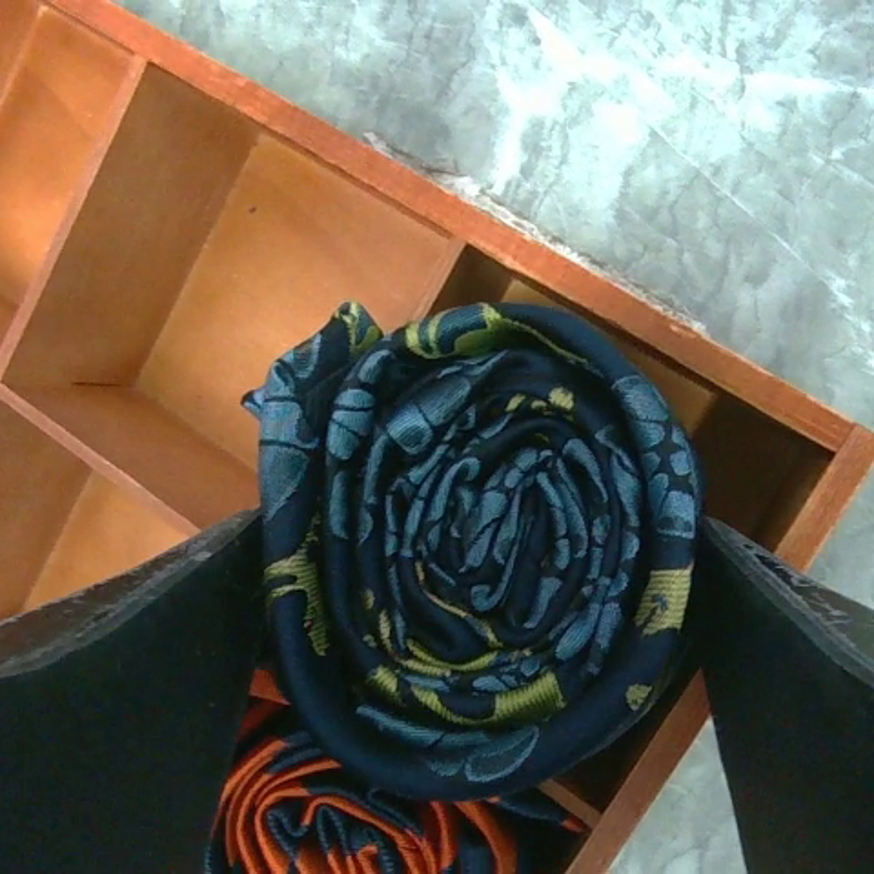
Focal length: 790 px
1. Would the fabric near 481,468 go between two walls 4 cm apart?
No.
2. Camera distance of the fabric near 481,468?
12.3 cm.
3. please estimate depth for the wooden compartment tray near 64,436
17.8 cm.
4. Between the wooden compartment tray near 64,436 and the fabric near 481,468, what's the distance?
11.2 cm.
